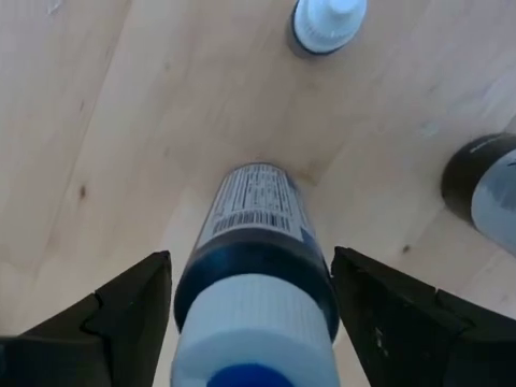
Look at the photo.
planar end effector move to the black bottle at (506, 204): 70mm right / 21mm up
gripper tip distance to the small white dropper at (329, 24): 68mm
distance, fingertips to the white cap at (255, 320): 53mm
